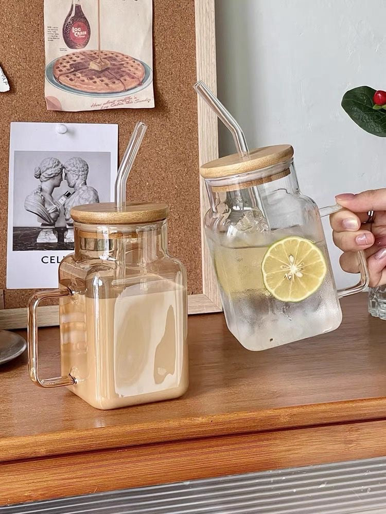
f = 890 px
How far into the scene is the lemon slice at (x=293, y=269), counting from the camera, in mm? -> 631
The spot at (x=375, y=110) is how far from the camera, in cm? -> 84
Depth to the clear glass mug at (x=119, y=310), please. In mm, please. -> 599
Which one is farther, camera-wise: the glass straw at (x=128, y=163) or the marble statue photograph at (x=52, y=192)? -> marble statue photograph
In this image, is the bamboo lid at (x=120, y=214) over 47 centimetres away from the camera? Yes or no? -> Yes
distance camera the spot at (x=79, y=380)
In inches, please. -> 25
